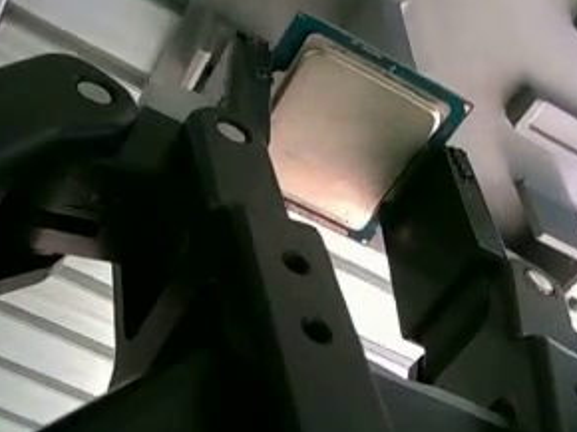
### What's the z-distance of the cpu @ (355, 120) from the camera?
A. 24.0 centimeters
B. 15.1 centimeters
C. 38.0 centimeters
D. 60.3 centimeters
B

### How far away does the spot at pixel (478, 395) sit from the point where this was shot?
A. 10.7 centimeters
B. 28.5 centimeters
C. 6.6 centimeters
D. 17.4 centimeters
A

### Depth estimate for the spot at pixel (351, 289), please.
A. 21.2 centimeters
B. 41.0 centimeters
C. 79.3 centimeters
B

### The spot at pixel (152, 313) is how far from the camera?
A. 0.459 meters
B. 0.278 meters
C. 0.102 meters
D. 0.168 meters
C

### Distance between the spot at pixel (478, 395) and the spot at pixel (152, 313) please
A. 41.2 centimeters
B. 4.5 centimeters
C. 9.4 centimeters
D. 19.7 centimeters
B

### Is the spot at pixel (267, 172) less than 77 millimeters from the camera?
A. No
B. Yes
A

